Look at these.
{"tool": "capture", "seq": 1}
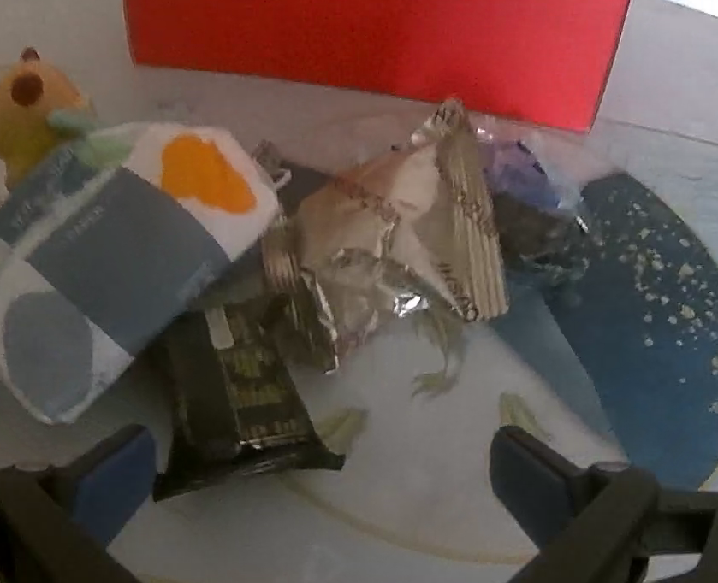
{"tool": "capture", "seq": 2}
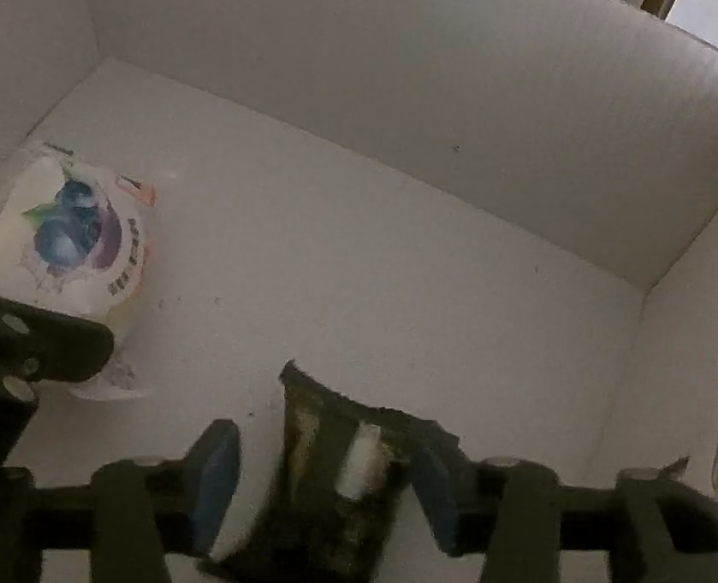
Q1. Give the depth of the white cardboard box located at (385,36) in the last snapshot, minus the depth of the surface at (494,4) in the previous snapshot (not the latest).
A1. -3.6in

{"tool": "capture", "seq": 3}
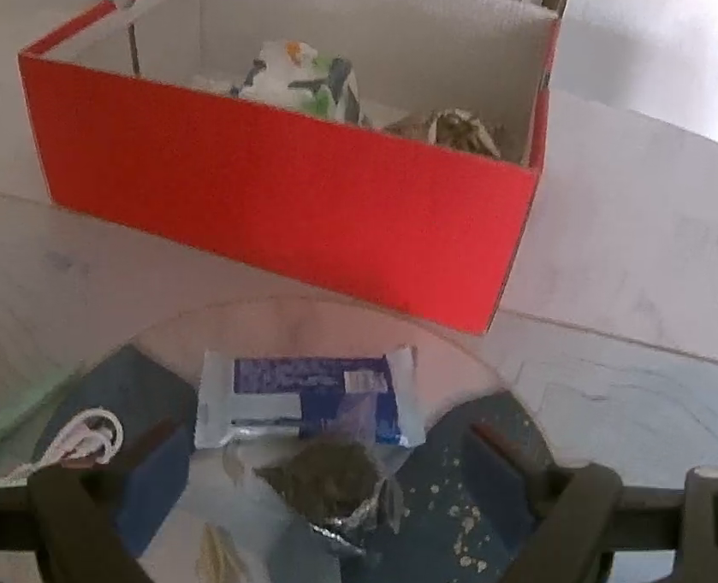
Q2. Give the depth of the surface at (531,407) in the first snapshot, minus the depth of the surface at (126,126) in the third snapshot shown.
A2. -3.4in

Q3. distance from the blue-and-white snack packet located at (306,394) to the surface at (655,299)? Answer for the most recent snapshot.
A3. About 9.0in

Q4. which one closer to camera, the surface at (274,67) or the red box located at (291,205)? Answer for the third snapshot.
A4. The red box located at (291,205)

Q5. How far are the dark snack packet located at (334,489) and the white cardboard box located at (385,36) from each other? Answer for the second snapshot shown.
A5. About 5.7in

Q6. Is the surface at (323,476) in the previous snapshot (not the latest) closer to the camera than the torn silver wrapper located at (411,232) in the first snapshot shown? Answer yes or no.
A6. Yes

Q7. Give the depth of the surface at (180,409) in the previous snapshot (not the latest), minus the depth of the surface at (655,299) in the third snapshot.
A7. -6.4in

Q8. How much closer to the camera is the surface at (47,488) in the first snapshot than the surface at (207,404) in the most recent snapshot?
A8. 7.5in

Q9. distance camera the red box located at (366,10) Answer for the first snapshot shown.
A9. About 12.2in

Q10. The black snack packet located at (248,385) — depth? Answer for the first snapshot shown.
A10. About 7.1in

